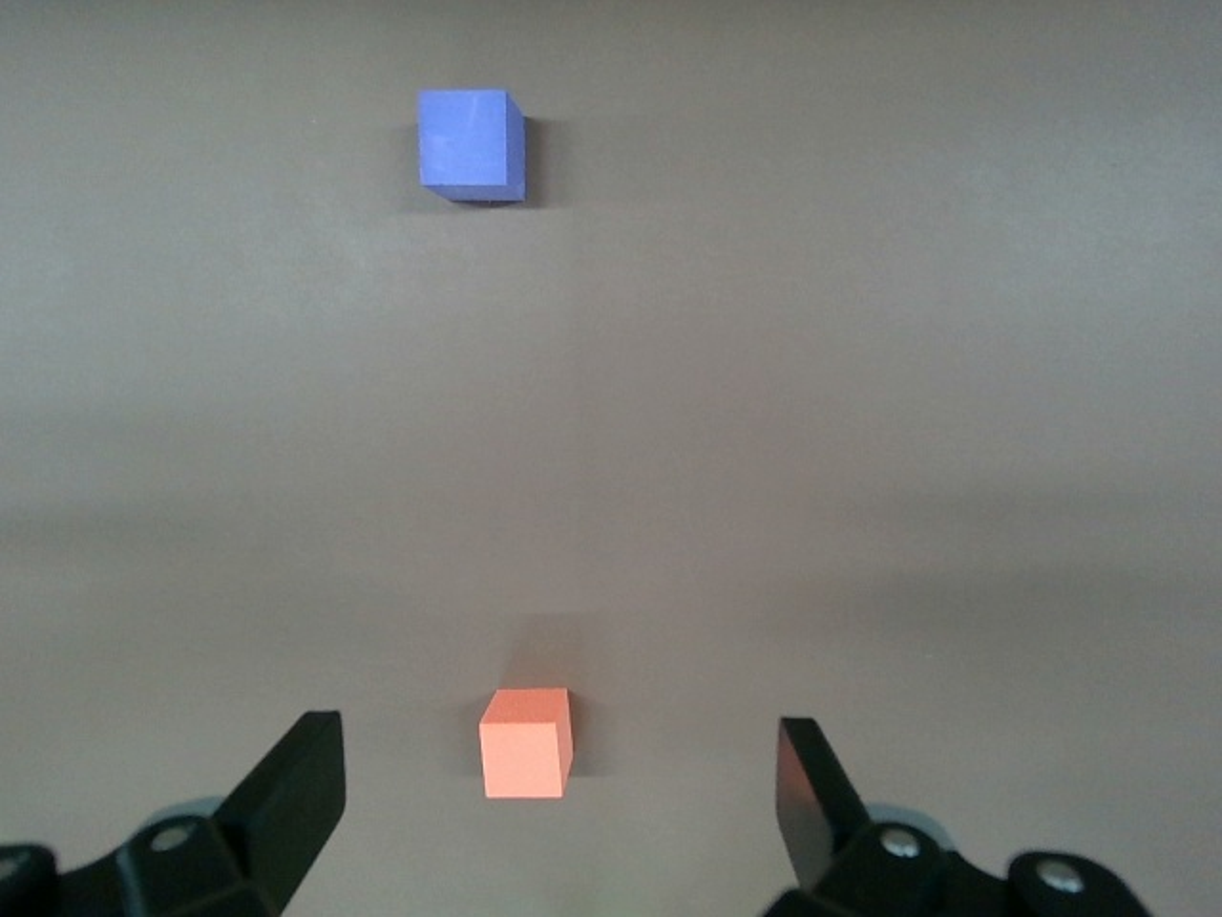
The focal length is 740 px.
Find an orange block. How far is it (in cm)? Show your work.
Position in the image: (524, 726)
Endpoints: (526, 690), (526, 797)
Apparent size = 797 − 690 = 107 px
Real size ≈ 8.1 cm
Depth = focal length × real size / apparent size = 740 × 8.1 / 107 = 56.0 cm
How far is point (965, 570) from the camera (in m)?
0.573
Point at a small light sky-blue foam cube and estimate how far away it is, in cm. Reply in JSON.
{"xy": [472, 128], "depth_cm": 48.6}
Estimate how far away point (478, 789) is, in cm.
63.7
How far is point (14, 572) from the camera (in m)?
0.634
